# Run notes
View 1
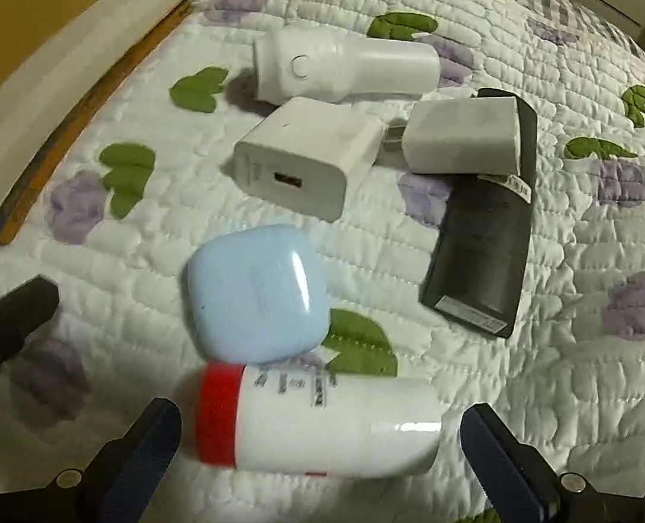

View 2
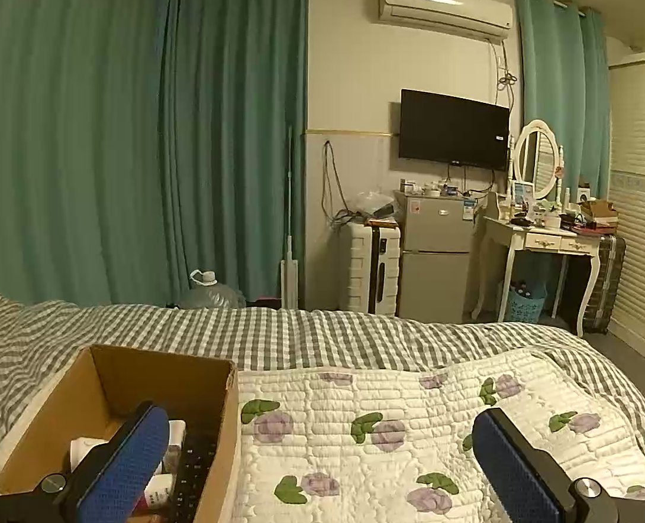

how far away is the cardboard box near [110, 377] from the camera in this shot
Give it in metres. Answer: 0.372 m or so.
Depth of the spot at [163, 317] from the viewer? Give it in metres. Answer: Looks like 0.634 m.
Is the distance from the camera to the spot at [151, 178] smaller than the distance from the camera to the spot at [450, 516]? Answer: no
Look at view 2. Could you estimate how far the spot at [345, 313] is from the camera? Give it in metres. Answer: Around 0.663 m.
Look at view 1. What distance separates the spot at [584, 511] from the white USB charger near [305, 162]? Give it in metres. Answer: They're about 0.137 m apart.
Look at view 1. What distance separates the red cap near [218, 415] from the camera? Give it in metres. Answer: Somewhere near 0.097 m.
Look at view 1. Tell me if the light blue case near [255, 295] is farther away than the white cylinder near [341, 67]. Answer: no
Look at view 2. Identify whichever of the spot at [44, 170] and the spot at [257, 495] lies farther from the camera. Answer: The spot at [44, 170] lies farther out.
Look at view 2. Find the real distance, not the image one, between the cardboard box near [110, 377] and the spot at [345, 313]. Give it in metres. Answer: Somewhere around 0.419 m.
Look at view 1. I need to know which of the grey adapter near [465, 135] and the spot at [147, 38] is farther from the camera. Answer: Probably the spot at [147, 38].
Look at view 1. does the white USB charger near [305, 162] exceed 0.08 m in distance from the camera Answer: yes
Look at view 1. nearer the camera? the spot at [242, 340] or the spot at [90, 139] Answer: The spot at [242, 340], I think.
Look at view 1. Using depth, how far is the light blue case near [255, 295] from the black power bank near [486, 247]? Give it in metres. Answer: approx 0.095 m
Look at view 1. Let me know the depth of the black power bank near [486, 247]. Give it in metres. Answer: It's roughly 0.142 m from the lens.
